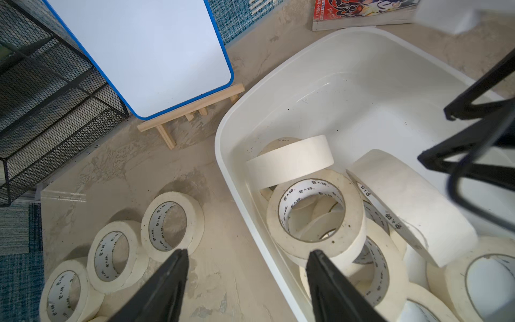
Q1. how far r the fingers from the cream-coloured masking-tape roll at (110, 281)
A1. around 0.384 m

Q2. How far is the white storage box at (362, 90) laterally from where the fingertips are?
A2. right: 0.213 m

Q3. Determine the axial distance between the fingertips and the white storage box.
A3. around 0.294 m

Q4. Report the white storage box's offset above or below the gripper's aim line in the gripper's frame.
A4. up: 0.039 m

